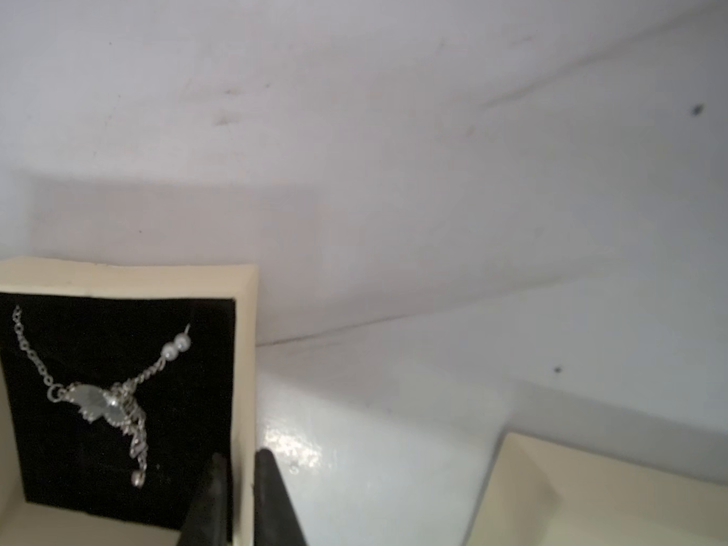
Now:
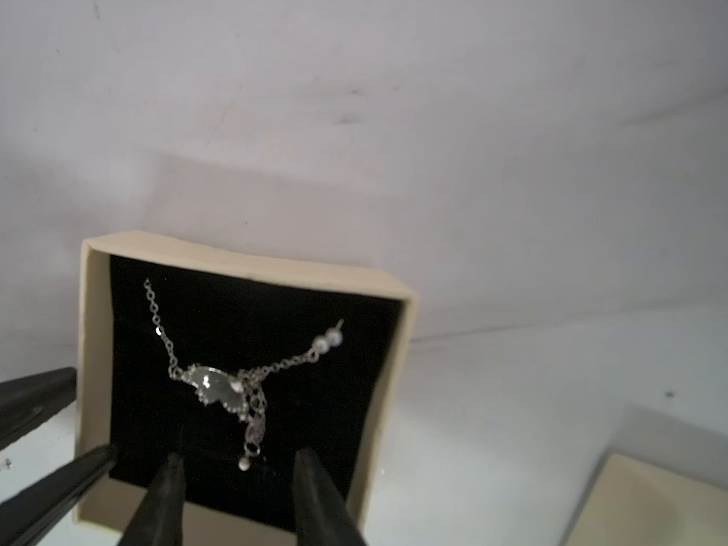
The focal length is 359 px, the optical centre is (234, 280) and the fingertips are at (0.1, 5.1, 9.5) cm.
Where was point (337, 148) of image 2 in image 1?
[217, 149]
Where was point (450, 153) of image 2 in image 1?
[327, 147]
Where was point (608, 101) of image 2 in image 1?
[474, 84]
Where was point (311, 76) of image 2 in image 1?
[186, 79]
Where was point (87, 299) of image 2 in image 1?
out of view
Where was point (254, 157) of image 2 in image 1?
[139, 166]
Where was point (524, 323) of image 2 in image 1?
[415, 309]
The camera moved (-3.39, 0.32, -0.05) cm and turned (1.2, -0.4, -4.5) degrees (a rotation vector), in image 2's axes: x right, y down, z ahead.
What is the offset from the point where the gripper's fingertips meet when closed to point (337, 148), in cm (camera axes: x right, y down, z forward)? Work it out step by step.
In image 1: (217, 149)
Lens distortion: small
With the camera's turn undone = (217, 149) rotated by (-1.2, 0.4, 4.5) degrees = (230, 157)
Shift in x = 230 - 337 = -107 px
Pixels from centre = 230 - 234 = -4 px
Depth = (focal length · move right - pixels from centre · move ahead) / shift = (359 · (-3.39) - (-4) · (-0.05)) / (-107) = (-1217.01 - 0.2) / (-107) = -1217.21 / (-107) = 11.4 cm
Right of the camera ≈ 3.3 cm
Down from the camera ≈ -3.9 cm
Offset = (right, down, depth) - fingertips = (3.3, -3.9, 11.4) - (0.1, 5.1, 9.5) = (3.2, -9.0, 1.9) cm
Is that point where the fingertips would close? no
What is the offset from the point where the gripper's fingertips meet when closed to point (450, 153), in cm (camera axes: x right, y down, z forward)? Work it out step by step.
In image 1: (327, 147)
Lens distortion: small
With the camera's turn undone = (327, 147) rotated by (-1.2, 0.4, 4.5) degrees = (339, 163)
Shift in x = 339 - 450 = -111 px
Pixels from centre = 339 - 234 = 105 px
Depth = (focal length · move right - pixels from centre · move ahead) / shift = (359 · (-3.39) - 105 · (-0.05)) / (-111) = (-1217.01 - (-5.25)) / (-111) = -1211.76 / (-111) = 10.9 cm
Right of the camera ≈ 6.6 cm
Down from the camera ≈ -3.6 cm
Offset = (right, down, depth) - fingertips = (6.6, -3.6, 10.9) - (0.1, 5.1, 9.5) = (6.5, -8.7, 1.4) cm
Is that point where the fingertips would close? no
